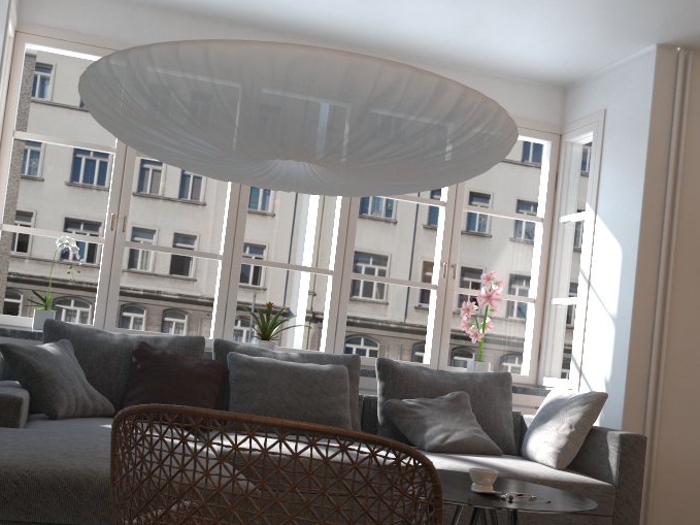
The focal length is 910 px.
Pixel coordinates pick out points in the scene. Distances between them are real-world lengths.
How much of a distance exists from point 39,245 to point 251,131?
60.5 metres

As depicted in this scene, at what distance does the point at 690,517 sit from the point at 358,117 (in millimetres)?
3642

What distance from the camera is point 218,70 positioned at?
246 cm

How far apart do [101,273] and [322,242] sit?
51.6 metres

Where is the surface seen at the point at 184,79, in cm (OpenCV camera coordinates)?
(-46, -50, 251)

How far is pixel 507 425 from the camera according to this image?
16.7ft

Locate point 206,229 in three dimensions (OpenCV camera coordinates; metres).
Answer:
(-9.43, -2.16, 59.69)

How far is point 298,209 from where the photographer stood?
59.4 meters

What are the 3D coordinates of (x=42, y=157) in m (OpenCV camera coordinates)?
(-20.53, -7.03, 60.28)

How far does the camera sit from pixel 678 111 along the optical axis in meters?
5.22

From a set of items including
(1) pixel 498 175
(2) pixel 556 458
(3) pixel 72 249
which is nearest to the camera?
(2) pixel 556 458

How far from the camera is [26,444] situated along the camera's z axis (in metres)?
2.98

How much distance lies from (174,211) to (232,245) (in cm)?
5570

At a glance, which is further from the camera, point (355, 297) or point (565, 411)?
point (355, 297)

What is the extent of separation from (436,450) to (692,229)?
200cm

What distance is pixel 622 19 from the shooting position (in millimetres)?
4948

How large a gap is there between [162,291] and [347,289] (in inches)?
2169

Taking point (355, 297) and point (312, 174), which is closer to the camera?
point (312, 174)

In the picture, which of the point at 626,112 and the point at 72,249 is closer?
the point at 72,249

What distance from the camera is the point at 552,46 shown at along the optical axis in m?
5.44

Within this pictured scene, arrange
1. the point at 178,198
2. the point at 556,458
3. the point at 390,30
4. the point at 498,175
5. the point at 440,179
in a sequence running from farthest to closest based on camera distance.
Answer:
1. the point at 178,198
2. the point at 498,175
3. the point at 390,30
4. the point at 556,458
5. the point at 440,179

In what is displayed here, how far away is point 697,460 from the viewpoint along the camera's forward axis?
5144 millimetres

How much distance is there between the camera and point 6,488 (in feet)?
8.50
